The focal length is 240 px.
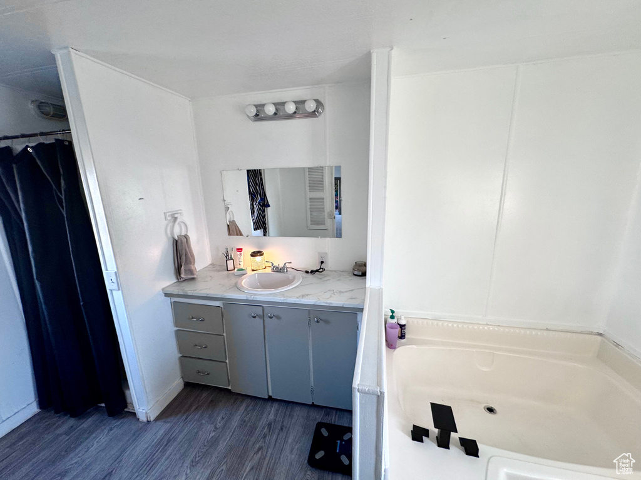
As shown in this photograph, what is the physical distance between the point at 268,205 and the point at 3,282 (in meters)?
1.78

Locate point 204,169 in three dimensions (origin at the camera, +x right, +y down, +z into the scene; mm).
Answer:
(-1009, -612, 2105)

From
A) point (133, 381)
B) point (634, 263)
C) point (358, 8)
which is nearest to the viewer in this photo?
point (358, 8)

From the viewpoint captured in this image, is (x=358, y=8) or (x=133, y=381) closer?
(x=358, y=8)

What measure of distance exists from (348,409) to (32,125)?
9.58 ft

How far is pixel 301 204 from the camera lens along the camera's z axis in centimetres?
197

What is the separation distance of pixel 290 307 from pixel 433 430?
38.6 inches

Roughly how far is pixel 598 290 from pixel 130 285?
2.81 m

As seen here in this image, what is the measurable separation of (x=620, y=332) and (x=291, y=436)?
2017 mm

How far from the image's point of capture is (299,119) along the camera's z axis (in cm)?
185

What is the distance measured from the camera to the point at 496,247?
151 centimetres

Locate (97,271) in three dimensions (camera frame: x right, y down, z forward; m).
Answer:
(-1.40, 0.20, 1.52)

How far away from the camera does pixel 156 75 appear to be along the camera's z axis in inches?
59.9

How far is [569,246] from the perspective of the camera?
4.65 feet

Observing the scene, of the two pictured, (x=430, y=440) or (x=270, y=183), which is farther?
(x=270, y=183)

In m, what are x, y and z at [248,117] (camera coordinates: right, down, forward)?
(-0.58, -0.98, 1.94)

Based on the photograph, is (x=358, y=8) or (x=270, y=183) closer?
(x=358, y=8)

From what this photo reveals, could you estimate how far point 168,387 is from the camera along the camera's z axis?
5.92 feet

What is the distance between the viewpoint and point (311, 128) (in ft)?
6.05

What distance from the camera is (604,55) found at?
123 cm

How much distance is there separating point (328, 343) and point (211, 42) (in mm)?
1781

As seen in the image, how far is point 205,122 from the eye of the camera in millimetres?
2016

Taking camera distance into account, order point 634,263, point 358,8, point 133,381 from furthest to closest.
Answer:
1. point 133,381
2. point 634,263
3. point 358,8
